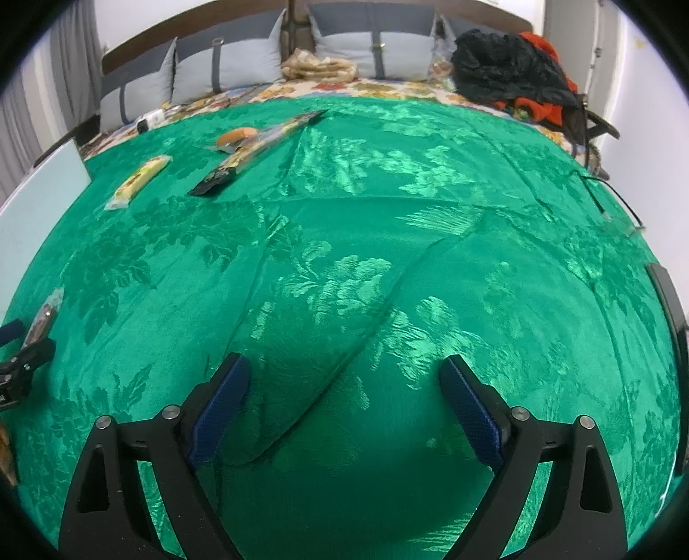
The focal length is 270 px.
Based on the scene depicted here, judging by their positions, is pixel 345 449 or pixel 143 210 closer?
pixel 345 449

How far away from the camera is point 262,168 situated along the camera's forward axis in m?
0.230

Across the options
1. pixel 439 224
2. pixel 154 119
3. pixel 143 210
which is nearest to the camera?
pixel 439 224

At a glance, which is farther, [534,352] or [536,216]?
[536,216]

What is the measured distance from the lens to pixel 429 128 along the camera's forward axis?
0.299 m

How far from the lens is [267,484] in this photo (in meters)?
0.085

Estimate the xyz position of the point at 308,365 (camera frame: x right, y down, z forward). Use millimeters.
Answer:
(-15, 37, 118)

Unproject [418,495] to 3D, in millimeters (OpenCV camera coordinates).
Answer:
(32, 87, 81)

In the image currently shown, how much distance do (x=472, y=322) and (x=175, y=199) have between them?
0.263 metres

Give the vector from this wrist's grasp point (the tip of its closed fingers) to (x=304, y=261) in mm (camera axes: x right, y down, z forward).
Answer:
(-23, -50, 25)

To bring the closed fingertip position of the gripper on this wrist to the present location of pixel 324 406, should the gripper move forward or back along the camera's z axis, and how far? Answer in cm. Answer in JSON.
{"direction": "back", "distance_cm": 2.3}

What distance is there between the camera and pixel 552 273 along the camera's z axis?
14.8 centimetres

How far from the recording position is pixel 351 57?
80.6 centimetres

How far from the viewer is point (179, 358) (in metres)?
0.118

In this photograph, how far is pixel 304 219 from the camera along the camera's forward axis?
7.02 inches

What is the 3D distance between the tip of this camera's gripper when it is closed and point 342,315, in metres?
0.021

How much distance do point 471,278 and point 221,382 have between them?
0.463 feet

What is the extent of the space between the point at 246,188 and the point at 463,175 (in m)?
0.201

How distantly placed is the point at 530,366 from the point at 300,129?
0.325 m

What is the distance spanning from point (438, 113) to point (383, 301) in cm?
39.5

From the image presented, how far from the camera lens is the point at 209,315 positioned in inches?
5.28

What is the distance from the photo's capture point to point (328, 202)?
0.622 ft

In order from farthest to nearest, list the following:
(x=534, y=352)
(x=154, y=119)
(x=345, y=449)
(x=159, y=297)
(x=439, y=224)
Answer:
(x=154, y=119) > (x=439, y=224) > (x=159, y=297) > (x=534, y=352) > (x=345, y=449)

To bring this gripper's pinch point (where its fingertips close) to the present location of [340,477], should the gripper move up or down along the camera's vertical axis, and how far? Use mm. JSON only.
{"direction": "down", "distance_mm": 42}

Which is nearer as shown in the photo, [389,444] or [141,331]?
[389,444]

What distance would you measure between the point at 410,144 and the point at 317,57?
94.8cm

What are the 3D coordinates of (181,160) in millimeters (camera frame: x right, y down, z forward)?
(-201, -157, 265)
